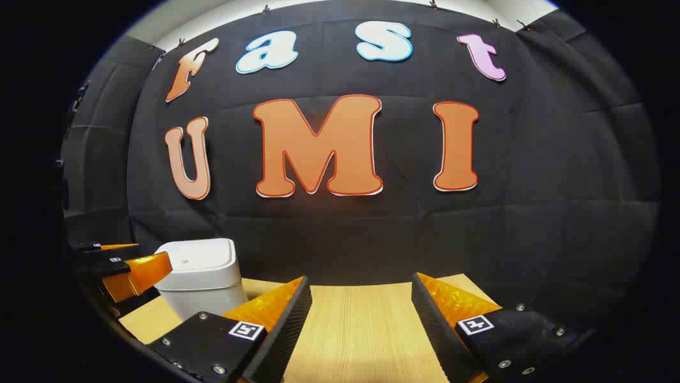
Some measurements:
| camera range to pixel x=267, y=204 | 0.622 metres. |
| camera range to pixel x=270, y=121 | 0.560 metres. |
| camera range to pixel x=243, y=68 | 0.529 metres. |
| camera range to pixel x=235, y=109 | 0.557 metres. |
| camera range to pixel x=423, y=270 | 0.687 metres. |
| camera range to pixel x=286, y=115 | 0.561 metres. |
